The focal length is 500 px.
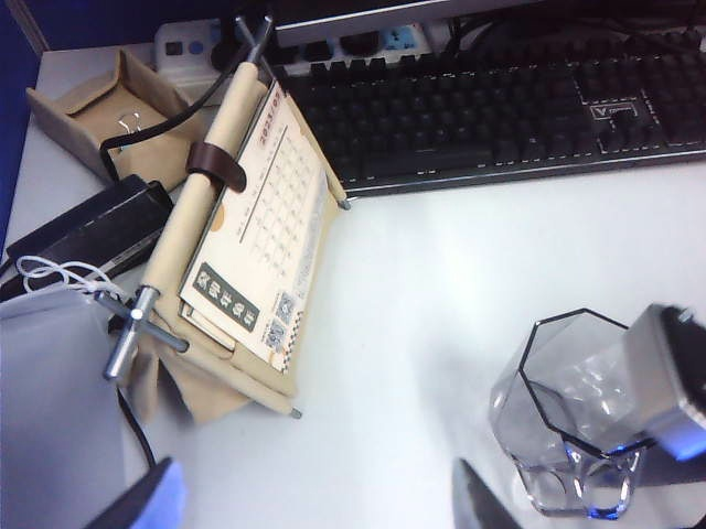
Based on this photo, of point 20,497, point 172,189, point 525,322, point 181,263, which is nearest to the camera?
point 181,263

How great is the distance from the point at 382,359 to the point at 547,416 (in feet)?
0.452

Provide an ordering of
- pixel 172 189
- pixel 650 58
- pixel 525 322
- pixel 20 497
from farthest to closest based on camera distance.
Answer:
pixel 650 58
pixel 172 189
pixel 525 322
pixel 20 497

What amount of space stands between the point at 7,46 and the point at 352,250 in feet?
1.236

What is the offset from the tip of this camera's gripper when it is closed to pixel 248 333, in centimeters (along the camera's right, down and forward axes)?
(-6.1, 0.4, 21.3)

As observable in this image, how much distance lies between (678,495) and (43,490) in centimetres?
41.4

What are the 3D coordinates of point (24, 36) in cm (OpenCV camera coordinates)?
(-34.2, -23.2, 50.5)

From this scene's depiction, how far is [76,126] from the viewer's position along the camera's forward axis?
0.423 metres

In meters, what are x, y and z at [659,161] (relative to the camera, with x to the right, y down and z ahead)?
(0.279, -0.098, 0.474)

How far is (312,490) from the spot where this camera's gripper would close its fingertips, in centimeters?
26.4

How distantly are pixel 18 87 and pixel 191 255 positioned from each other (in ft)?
1.177

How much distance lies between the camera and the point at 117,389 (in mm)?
345

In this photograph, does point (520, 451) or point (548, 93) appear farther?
point (548, 93)

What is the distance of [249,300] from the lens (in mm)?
309

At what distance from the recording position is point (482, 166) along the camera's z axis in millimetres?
451

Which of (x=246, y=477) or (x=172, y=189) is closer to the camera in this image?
(x=246, y=477)

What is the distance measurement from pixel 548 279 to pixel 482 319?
0.071 m

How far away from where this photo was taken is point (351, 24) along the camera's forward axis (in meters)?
0.367

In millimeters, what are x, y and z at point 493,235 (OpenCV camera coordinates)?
(116, -27, 442)

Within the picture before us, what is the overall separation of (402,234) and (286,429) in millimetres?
189

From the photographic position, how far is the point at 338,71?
1.576 feet

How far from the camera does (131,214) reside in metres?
0.391

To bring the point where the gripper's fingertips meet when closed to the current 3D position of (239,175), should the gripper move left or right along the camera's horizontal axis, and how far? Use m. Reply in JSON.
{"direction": "left", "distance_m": 0.063}

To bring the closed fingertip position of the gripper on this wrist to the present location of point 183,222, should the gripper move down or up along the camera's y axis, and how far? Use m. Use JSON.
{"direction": "up", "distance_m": 0.061}

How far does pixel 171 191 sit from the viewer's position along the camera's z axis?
448 mm

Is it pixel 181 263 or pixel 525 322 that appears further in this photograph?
pixel 525 322

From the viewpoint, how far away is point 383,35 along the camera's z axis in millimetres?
514
